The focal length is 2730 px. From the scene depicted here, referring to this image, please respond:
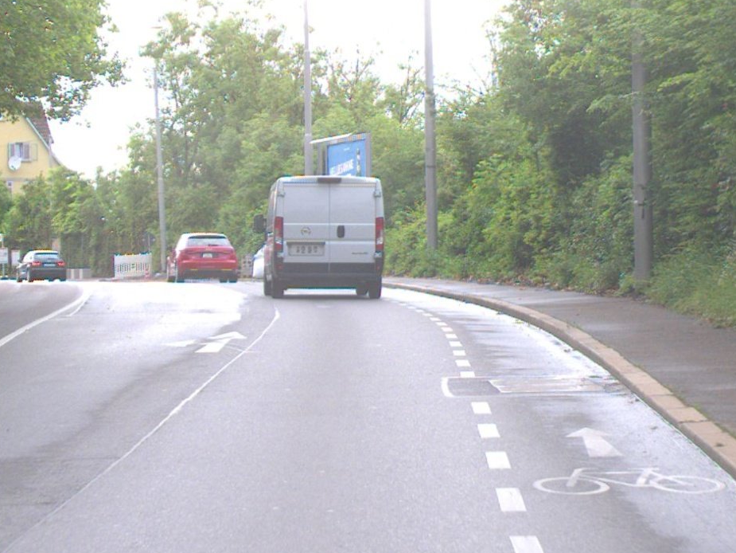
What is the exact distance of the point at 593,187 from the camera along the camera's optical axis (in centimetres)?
5140

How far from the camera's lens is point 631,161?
161ft

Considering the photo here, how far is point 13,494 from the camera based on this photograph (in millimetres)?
14442

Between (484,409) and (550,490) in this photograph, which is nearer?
(550,490)

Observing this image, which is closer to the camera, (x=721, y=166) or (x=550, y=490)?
(x=550, y=490)

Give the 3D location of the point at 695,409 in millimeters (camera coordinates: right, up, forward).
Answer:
(2219, -893, 18500)

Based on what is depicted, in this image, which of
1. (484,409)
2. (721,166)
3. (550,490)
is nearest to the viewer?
(550,490)

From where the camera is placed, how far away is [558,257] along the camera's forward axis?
55.4 meters

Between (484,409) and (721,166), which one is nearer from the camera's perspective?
(484,409)

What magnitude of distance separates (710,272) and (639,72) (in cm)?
1092

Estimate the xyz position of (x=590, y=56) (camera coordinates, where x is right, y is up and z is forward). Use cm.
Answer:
(420, 410, 5129)

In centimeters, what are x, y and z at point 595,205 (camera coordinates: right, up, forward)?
(421, 130, 5048)

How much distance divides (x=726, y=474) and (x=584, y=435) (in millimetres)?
2407

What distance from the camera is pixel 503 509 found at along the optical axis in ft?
43.9

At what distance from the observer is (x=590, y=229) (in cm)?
5105

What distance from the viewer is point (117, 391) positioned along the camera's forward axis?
71.6ft

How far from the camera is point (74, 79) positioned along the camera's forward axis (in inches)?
2236

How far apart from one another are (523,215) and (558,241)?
12.8 feet

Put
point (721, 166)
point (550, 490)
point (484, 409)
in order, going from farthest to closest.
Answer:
point (721, 166)
point (484, 409)
point (550, 490)

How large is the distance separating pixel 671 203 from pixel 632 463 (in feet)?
80.1

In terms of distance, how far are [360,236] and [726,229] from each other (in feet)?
43.4

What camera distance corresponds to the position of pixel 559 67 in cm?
5190

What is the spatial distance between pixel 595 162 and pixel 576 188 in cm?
67
